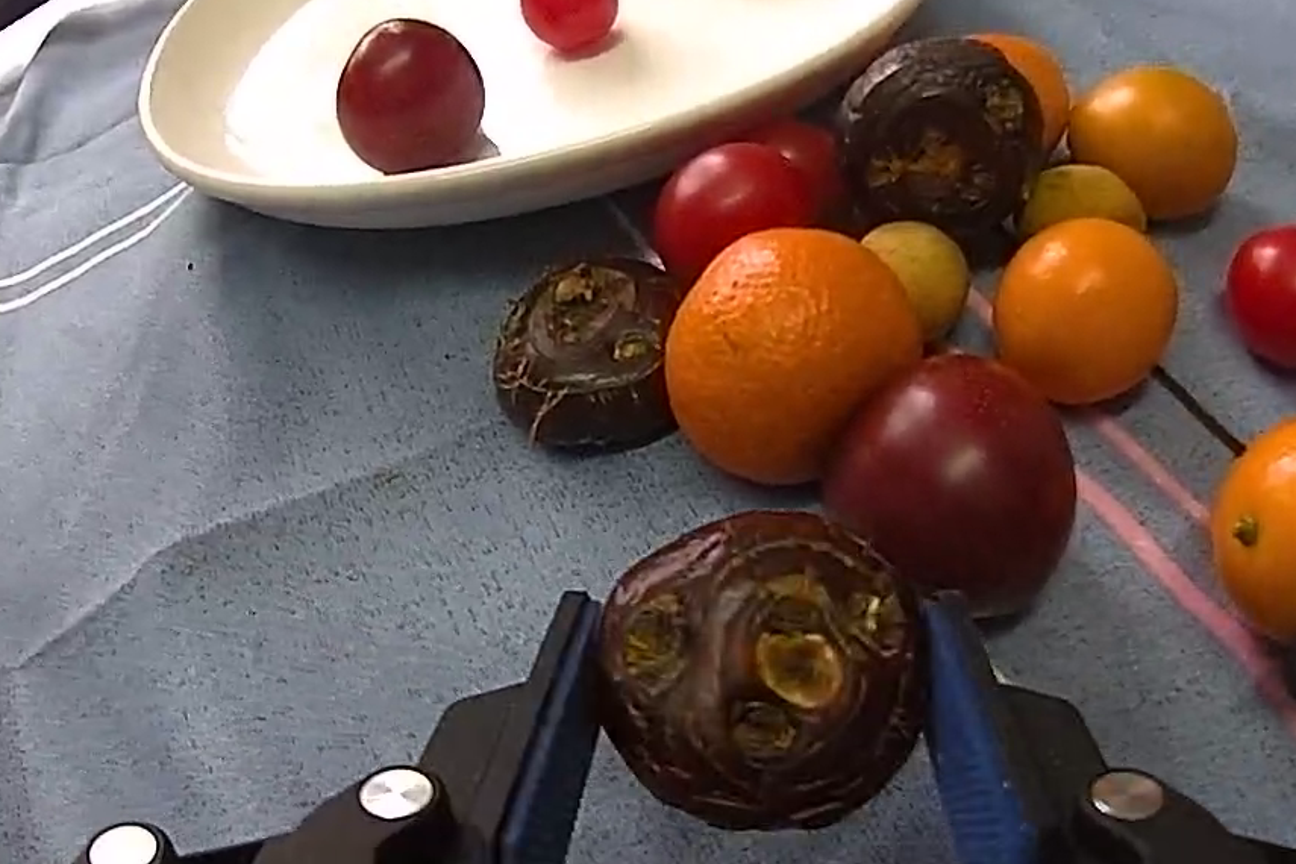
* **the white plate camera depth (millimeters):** 260
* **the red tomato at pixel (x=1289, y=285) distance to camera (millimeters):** 166
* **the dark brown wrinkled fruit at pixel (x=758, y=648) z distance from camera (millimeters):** 105
